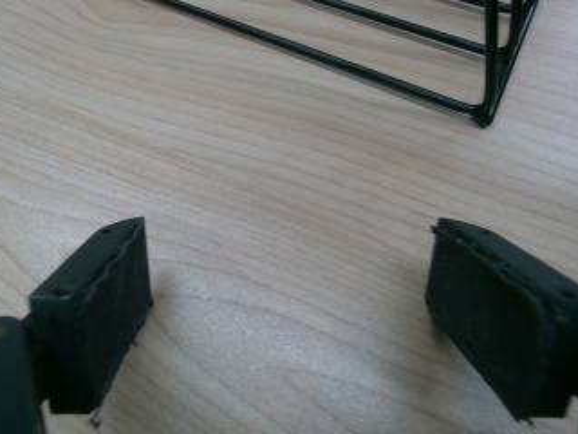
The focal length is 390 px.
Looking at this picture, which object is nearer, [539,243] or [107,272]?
[107,272]

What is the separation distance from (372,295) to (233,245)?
4.0 cm

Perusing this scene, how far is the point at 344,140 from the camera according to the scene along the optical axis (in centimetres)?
13.1

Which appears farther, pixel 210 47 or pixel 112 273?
pixel 210 47

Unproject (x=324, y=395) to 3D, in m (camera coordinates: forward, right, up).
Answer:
(0.093, 0.008, -0.042)

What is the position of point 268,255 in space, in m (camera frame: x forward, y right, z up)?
(0.109, -0.006, -0.011)

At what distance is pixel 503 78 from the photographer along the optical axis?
14.8cm

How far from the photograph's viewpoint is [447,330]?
0.091 m

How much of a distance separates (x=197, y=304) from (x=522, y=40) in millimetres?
159

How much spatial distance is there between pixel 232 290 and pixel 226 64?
3.48 inches

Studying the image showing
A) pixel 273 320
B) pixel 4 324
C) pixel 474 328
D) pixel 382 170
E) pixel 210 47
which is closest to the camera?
pixel 4 324

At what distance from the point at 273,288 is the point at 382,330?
0.029 m

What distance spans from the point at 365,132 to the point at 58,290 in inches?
4.12

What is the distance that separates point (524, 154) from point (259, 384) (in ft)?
0.359

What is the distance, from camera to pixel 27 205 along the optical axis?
0.112m

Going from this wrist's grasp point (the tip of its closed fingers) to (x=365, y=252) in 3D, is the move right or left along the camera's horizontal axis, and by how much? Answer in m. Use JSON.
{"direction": "right", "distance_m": 0.022}

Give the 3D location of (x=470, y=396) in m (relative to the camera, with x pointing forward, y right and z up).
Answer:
(0.095, 0.042, -0.042)

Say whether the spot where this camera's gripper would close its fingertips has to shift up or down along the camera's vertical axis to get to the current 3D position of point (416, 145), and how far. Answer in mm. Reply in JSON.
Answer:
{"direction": "up", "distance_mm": 30}

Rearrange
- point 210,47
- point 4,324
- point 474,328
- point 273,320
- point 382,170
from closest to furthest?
1. point 4,324
2. point 474,328
3. point 273,320
4. point 382,170
5. point 210,47

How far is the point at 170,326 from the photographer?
0.098 metres

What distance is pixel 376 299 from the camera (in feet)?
0.345

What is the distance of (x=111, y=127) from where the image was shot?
0.128m

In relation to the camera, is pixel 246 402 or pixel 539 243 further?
pixel 539 243

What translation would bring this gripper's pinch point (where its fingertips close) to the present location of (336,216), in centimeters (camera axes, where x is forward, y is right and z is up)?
(0.4, 1.5, 0.7)

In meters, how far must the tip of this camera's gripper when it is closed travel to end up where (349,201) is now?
0.023

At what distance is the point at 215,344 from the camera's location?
0.096 m

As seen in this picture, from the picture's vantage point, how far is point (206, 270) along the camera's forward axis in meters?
0.106
